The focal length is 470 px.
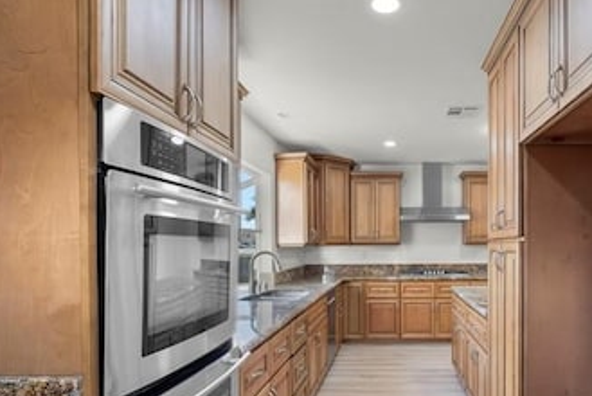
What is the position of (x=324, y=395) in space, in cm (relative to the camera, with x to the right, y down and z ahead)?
(27, 176, 401)

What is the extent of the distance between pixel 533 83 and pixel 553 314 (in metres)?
1.07

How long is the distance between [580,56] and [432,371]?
152 inches

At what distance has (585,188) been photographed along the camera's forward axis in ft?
6.71

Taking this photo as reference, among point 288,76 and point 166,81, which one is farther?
point 288,76

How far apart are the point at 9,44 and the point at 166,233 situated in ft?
1.79

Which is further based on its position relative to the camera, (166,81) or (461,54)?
(461,54)

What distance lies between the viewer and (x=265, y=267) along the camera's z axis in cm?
525

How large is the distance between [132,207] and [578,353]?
2001mm

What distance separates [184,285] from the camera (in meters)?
1.52

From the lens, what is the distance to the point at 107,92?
4.08 feet

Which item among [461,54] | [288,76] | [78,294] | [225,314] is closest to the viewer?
[78,294]

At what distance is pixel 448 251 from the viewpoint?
21.8 feet

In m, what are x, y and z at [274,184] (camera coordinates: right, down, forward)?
(-0.20, -0.13, 5.83)

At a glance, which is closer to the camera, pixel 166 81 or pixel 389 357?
pixel 166 81

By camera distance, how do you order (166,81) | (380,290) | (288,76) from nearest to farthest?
(166,81) < (288,76) < (380,290)

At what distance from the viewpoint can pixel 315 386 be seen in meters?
3.89

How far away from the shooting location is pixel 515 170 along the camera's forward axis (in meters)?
2.23

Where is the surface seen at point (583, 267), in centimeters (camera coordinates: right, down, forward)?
(137, 32, 198)

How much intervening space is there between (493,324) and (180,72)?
2.16 metres

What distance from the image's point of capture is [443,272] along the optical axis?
654 centimetres

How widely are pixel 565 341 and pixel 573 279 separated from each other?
0.30 meters

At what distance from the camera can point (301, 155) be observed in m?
5.85
